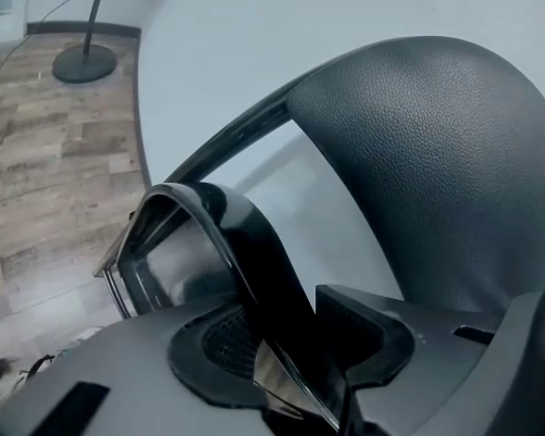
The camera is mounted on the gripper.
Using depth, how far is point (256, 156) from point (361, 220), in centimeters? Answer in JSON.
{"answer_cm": 15.3}

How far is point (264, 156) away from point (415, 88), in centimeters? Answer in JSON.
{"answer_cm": 17.2}

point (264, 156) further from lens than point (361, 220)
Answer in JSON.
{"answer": true}

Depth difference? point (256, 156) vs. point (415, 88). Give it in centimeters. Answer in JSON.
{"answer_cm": 15.3}

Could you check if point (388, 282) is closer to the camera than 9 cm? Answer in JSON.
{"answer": false}

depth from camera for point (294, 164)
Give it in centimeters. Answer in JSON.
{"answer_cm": 18.2}

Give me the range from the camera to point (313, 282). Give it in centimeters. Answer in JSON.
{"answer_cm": 20.8}

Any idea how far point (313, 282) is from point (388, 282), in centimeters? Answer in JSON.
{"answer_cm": 9.3}

